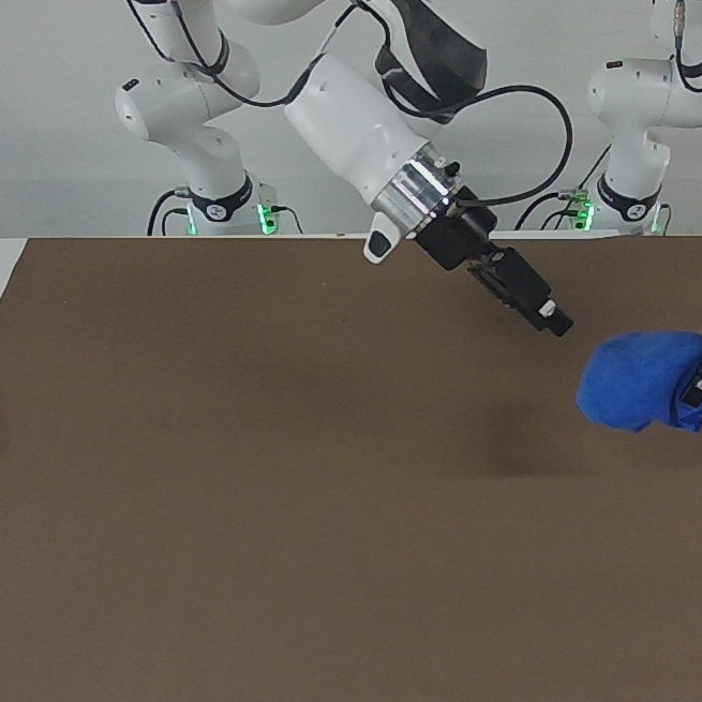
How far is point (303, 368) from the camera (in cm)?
106.8
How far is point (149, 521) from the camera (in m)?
0.907
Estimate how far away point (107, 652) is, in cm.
80.9
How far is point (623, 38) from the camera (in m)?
1.592
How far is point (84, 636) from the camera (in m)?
0.821
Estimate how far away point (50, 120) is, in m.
1.696
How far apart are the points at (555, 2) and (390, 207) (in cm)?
116.8
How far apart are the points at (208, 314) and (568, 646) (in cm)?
77.1
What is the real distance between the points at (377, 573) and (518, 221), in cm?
88.7
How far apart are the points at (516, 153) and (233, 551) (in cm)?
137.9
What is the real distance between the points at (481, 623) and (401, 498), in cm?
20.0
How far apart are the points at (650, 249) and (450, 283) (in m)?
0.384
